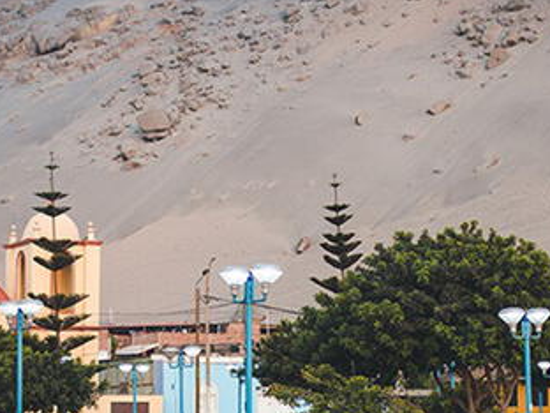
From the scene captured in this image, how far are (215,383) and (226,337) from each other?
1715cm

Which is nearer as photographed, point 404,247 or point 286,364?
point 404,247

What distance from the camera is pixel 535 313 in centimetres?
2716

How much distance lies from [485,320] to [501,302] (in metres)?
0.46

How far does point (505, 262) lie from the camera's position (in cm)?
3081

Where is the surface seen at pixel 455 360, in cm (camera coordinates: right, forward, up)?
(358, 3074, -306)

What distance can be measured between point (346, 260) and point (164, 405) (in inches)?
395

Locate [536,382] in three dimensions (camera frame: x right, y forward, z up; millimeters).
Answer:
(7194, 42652, -4824)

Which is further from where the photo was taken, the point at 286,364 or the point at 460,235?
the point at 286,364

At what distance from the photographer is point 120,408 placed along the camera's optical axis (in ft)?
198

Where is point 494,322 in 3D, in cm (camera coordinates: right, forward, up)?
(427, 3018, -225)

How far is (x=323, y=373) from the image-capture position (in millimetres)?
26307

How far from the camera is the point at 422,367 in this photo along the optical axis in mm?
31422

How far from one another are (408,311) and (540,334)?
2.64 metres

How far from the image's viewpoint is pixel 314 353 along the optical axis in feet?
112

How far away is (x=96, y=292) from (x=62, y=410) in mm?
20626

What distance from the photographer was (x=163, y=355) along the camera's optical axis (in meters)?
64.3

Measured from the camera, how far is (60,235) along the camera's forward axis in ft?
201

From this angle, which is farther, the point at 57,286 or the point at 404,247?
the point at 57,286

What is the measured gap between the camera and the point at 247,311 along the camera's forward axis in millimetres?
23563

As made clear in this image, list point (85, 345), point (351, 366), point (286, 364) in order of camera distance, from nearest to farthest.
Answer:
point (351, 366) < point (286, 364) < point (85, 345)

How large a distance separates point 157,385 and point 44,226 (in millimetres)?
8184

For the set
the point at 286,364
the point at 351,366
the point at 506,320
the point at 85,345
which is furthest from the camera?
the point at 85,345
